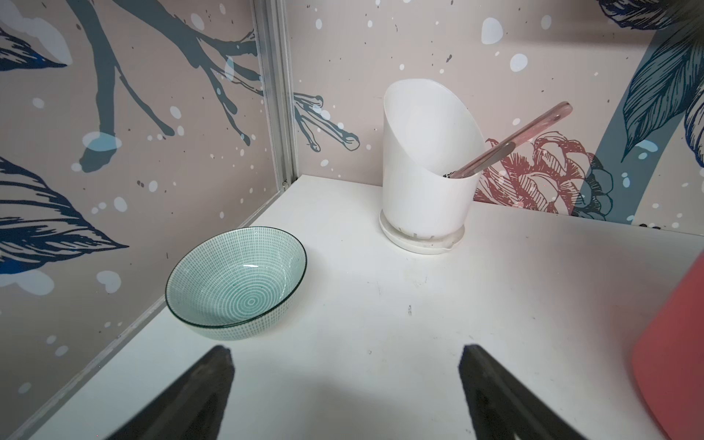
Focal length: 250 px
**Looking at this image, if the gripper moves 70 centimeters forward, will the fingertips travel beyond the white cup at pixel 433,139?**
yes

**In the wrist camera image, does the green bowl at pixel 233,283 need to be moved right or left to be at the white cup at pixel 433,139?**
right

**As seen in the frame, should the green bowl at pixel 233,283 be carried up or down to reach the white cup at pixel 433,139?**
up

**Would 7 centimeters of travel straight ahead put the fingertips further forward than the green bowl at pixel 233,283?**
no

